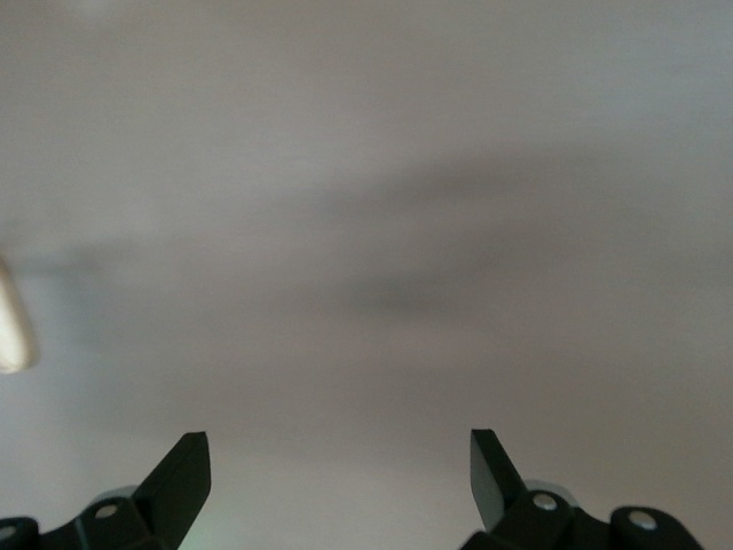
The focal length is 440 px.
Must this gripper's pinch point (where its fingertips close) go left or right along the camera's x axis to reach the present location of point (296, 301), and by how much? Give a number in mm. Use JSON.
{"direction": "left", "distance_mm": 60}

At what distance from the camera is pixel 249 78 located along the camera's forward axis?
0.375 m

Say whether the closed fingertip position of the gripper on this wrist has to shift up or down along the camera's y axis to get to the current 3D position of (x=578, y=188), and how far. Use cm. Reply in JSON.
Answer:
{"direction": "up", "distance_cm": 11.9}

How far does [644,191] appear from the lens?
0.281 meters

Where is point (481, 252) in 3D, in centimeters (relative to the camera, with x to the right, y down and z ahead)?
(8.5, -1.8, 33.7)

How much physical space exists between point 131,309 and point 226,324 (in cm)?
15.3

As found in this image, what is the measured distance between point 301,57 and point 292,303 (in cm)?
21.6

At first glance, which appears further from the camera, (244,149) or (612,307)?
(244,149)

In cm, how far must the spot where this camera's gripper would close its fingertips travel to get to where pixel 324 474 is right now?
36.0

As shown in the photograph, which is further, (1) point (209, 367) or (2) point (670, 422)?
(1) point (209, 367)

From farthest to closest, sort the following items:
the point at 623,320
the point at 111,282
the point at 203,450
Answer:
the point at 111,282
the point at 623,320
the point at 203,450

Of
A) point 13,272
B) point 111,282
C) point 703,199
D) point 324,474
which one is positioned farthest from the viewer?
point 13,272

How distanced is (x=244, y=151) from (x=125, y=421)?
0.453m

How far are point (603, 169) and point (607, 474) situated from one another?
0.784 feet

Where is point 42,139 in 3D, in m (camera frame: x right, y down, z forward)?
(-0.382, -0.161, 0.513)

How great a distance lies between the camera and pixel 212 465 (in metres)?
0.564

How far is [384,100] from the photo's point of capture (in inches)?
13.11

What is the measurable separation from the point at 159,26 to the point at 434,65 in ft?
0.863

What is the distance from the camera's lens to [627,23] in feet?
0.851

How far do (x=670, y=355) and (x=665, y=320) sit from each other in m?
0.027

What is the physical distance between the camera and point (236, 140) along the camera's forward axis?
399mm

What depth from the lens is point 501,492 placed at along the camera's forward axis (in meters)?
0.113

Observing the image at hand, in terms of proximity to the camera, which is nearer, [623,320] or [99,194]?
[623,320]

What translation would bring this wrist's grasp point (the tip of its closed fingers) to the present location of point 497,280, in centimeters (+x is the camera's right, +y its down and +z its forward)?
(10.9, -5.7, 17.5)

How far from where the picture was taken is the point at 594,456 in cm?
34.8

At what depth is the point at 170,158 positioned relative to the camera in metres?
0.438

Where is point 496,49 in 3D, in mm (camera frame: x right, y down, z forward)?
(84, -151, 292)
